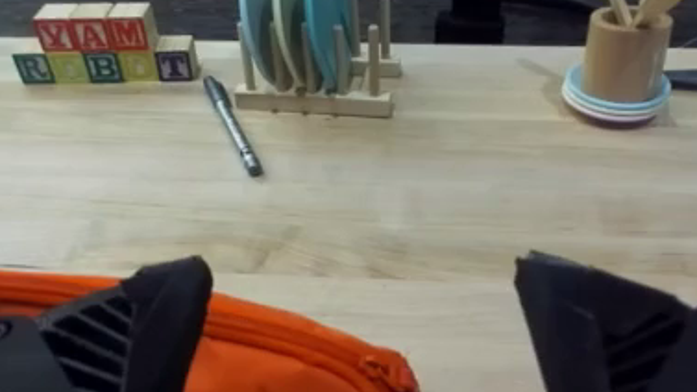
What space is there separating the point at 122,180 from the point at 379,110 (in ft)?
0.66

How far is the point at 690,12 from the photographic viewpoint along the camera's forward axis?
8.290ft

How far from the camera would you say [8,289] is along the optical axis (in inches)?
10.53

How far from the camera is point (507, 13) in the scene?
2688mm

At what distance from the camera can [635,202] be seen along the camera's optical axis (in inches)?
17.79

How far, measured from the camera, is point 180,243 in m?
0.43

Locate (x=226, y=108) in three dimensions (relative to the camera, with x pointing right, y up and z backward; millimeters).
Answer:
(-97, 70, -543)

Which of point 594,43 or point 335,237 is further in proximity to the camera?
point 594,43

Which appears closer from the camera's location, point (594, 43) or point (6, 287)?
point (6, 287)

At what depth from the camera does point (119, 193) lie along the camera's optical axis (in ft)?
1.55

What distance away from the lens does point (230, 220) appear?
0.45 meters

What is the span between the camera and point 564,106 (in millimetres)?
549

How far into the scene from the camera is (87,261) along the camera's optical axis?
0.42m

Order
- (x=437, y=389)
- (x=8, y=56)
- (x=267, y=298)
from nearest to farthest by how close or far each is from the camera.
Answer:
(x=437, y=389)
(x=267, y=298)
(x=8, y=56)

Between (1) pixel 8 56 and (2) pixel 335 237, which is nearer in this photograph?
(2) pixel 335 237

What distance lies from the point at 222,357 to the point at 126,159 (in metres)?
0.29

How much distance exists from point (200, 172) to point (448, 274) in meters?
0.20

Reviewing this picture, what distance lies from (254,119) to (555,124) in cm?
23.8

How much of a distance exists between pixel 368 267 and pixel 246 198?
0.11 m

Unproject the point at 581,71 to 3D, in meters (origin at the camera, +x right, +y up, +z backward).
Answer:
(0.189, 0.101, -0.551)

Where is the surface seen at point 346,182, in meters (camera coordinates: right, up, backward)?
(-0.001, 0.010, -0.476)

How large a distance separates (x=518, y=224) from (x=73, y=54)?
0.40 meters

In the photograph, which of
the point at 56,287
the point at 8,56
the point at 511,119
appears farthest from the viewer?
the point at 8,56
